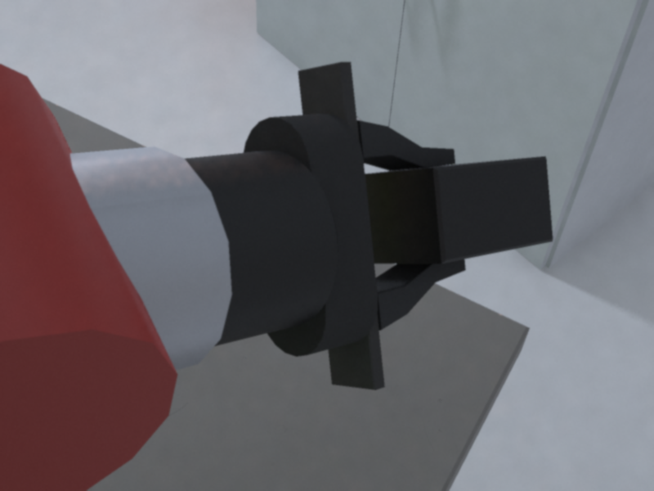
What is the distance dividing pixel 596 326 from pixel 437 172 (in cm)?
132.1

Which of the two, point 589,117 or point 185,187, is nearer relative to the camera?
point 185,187

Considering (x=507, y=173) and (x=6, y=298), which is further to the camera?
(x=507, y=173)

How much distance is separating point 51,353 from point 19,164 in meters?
0.055

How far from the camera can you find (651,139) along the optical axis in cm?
163.2

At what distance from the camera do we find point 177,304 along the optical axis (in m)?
0.295

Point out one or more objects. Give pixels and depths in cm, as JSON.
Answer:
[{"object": "block", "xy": [459, 210], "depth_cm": 39.4}]

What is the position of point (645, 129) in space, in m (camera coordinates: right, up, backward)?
(0.482, 0.175, -1.573)

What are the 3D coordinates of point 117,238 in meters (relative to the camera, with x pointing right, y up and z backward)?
(-0.057, 0.002, -0.283)

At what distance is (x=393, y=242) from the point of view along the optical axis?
0.406 m

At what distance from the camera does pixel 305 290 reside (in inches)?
13.30

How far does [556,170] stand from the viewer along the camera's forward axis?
152.5 cm

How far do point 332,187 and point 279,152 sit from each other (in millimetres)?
22

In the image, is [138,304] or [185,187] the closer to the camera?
[138,304]

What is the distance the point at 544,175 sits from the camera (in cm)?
43.2

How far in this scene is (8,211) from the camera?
25.3cm

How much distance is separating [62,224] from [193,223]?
0.048 m

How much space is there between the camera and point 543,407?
5.102 ft
